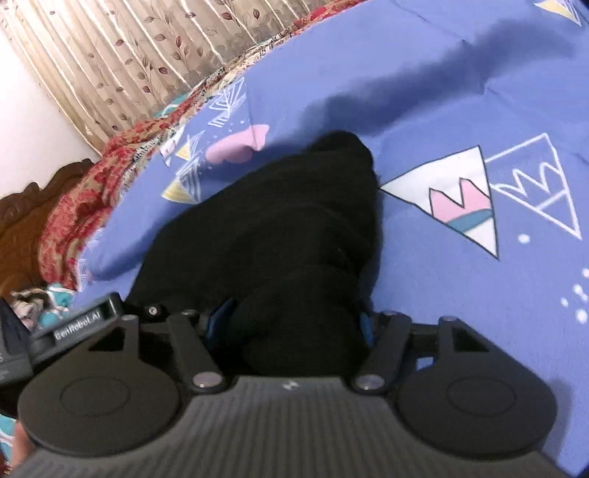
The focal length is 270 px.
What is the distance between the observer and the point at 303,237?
149 mm

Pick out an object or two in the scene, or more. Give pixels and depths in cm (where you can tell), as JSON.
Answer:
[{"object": "sheet", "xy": [460, 313]}, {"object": "carved wooden headboard", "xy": [22, 221]}, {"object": "beige leaf-print curtain", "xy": [129, 55], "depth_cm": 86.2}, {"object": "red floral quilt", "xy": [81, 206], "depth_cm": 71.3}]

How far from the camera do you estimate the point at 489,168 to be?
16.3 centimetres

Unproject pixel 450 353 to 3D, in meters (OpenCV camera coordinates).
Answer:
(0.043, 0.031, 0.061)

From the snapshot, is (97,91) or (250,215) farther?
(97,91)

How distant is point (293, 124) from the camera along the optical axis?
0.31 m

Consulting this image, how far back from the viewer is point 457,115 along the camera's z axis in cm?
21.9

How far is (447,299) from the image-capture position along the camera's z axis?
13.3cm

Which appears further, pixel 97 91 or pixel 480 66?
pixel 97 91

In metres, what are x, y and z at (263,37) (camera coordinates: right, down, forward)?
(-0.104, -0.774, 0.852)

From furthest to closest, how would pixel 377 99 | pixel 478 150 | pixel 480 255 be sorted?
pixel 377 99 > pixel 478 150 > pixel 480 255

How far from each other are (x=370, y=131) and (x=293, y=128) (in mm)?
89

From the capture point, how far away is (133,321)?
3.07 inches

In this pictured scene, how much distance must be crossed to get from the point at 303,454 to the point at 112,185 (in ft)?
2.97

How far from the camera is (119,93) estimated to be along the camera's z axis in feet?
3.25

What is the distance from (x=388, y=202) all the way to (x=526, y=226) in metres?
0.11

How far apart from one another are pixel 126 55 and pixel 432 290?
1.37 meters

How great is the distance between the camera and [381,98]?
0.26 m
